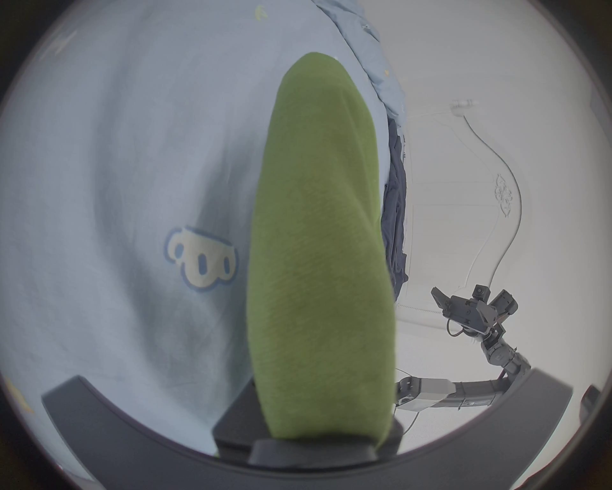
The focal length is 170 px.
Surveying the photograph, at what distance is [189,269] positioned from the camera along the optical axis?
0.090 meters

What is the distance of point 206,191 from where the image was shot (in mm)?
95

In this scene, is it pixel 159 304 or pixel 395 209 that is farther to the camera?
pixel 395 209

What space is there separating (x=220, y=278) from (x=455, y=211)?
3.239 ft

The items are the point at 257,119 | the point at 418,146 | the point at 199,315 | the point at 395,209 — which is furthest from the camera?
the point at 418,146

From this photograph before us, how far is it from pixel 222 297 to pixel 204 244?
4.0 cm

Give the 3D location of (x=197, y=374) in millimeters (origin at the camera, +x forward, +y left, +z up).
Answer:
(89, 81, -96)

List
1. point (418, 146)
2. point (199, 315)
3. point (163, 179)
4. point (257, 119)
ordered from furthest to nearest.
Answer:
point (418, 146)
point (257, 119)
point (199, 315)
point (163, 179)

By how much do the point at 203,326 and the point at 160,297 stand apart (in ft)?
0.119

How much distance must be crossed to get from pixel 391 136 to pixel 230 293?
0.702 meters

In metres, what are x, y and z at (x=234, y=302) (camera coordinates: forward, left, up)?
(0.117, 0.055, -0.044)

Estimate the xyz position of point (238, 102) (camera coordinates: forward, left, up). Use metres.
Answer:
(0.100, 0.053, 0.114)

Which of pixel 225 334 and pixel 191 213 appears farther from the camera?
pixel 225 334

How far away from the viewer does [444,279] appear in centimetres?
63.8

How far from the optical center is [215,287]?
4.11 inches

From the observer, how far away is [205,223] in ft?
0.317

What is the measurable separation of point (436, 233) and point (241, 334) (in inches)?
36.30

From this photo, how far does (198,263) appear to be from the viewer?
0.095m

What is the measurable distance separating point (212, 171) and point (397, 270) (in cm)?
69.0

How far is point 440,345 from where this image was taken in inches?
22.48

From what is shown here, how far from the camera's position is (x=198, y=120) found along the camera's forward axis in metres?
0.081

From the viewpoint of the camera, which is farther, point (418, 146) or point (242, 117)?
point (418, 146)

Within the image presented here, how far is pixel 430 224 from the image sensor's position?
2.368 ft
